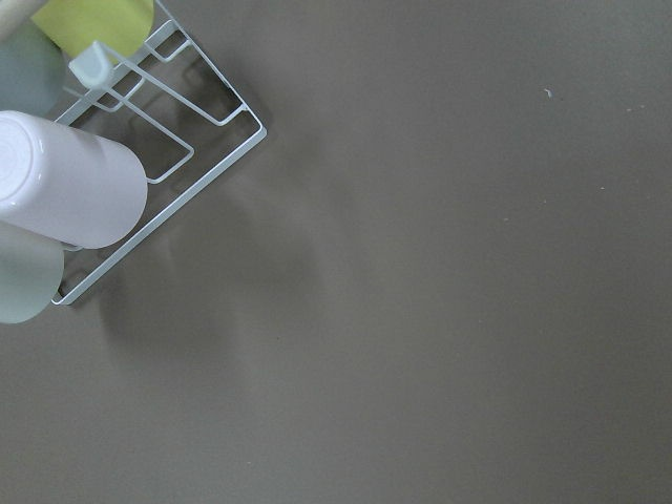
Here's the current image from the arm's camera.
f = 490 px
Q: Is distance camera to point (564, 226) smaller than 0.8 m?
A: Yes.
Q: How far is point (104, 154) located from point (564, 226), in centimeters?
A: Around 32.3 cm.
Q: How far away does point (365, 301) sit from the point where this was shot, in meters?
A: 0.383 m or so.
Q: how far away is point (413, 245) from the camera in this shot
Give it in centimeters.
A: Its depth is about 38.3 cm.
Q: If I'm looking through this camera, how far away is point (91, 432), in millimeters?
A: Maybe 403 mm.
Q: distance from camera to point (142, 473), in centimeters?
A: 39.3 cm from the camera.
